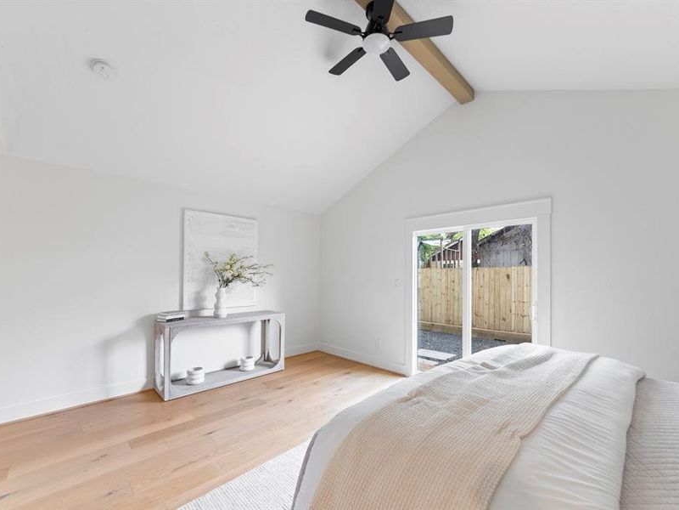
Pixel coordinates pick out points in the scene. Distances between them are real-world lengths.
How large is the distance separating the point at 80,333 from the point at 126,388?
0.69m

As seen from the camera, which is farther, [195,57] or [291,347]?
[291,347]

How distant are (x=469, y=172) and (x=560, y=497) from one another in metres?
3.17

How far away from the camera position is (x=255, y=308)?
426 centimetres

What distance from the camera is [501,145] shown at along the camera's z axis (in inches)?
128

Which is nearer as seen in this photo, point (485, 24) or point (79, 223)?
point (485, 24)

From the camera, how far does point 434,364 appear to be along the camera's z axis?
149 inches

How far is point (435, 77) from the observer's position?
3032 mm

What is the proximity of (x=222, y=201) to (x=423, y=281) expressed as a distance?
2647 millimetres

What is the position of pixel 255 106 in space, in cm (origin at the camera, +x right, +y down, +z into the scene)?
(-77, -135, 295)

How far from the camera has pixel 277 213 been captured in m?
4.57

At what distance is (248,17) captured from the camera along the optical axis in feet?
7.25

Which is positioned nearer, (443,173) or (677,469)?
(677,469)

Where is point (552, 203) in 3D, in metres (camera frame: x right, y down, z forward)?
(1.91, -0.46, 2.92)

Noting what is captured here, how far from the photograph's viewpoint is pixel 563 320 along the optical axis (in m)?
2.86

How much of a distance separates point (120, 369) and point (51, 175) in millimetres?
1896

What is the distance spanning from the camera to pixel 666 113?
2412 mm

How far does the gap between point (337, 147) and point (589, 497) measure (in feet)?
11.8

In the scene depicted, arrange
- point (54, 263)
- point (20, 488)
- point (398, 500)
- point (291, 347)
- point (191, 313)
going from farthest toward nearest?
point (291, 347), point (191, 313), point (54, 263), point (20, 488), point (398, 500)

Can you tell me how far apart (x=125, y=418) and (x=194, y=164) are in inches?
95.8

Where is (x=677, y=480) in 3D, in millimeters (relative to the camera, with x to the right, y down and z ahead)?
(927, 618, 896)

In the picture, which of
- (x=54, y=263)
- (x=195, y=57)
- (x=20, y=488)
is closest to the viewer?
(x=20, y=488)

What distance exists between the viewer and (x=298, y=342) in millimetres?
4760
